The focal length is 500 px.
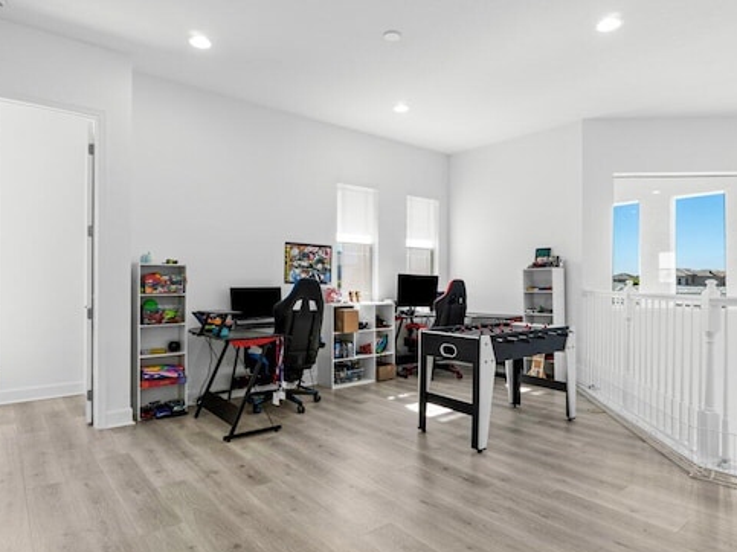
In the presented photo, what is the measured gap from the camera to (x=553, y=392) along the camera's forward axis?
5471mm

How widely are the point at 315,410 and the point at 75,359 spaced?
2.89m

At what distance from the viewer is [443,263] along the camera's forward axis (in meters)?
7.73

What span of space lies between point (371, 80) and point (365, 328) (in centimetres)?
293

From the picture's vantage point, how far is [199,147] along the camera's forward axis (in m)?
5.35

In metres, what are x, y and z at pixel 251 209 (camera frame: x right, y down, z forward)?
(-1.31, -0.75, 5.69)

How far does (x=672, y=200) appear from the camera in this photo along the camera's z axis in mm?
6197

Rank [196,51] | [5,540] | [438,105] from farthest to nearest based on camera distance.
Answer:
[438,105] → [196,51] → [5,540]

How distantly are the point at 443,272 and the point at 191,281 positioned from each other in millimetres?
3882

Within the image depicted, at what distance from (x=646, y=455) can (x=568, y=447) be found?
535mm

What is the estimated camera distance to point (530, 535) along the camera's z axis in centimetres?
244

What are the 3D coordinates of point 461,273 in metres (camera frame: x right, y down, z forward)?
(1.45, -0.04, 7.57)

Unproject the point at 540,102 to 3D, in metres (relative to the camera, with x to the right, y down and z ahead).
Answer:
(1.96, -1.97, 5.46)

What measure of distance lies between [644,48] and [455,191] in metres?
3.88

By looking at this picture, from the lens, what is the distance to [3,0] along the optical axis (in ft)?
12.0

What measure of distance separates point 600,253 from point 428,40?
3.47 meters

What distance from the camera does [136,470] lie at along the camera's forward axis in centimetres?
342

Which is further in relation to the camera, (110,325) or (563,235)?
(563,235)

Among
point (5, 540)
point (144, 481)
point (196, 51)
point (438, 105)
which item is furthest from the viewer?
point (438, 105)

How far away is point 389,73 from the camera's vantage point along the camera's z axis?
4.78 meters

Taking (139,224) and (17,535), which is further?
(139,224)

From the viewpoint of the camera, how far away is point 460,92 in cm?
522

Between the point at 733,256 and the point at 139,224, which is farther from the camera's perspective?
the point at 733,256
